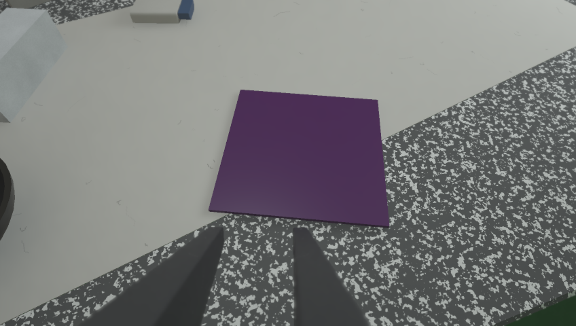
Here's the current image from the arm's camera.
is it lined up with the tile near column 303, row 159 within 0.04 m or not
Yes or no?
yes
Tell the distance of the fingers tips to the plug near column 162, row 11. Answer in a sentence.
The plug near column 162, row 11 lies roughly 25.1 cm from the fingertips.
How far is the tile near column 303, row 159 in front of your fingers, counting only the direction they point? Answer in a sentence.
The forward offset of the tile near column 303, row 159 from the gripper's fingertips along the approach axis is 9.1 cm.
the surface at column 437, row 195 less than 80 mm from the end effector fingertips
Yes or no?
no
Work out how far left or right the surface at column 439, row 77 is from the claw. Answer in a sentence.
The arm's lateral step to align the jaws with the surface at column 439, row 77 is 12.6 cm to the right.
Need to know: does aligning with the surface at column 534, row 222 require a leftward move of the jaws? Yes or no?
no
